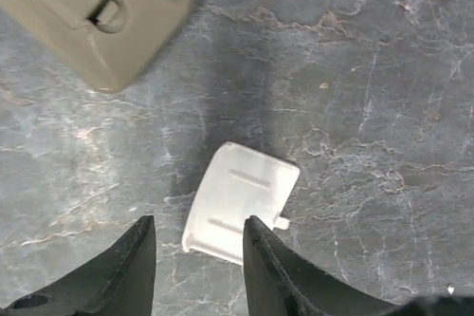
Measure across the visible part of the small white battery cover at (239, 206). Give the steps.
Real span ≈ 4.1 cm
Edge pixels: (196, 192), (289, 223)
Span in pixels = √((289 - 196)² + (223 - 192)²) = 98 px
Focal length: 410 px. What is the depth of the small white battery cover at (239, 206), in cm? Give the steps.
Distance from the camera = focal length × real span / span in pixels = 410 × 4.1 / 98 = 17.2 cm
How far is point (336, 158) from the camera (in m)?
0.16
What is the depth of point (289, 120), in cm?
15.8
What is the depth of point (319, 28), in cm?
14.6
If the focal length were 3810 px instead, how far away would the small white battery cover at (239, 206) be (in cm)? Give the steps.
Distance from the camera = focal length × real span / span in pixels = 3810 × 4.1 / 98 = 159.4 cm
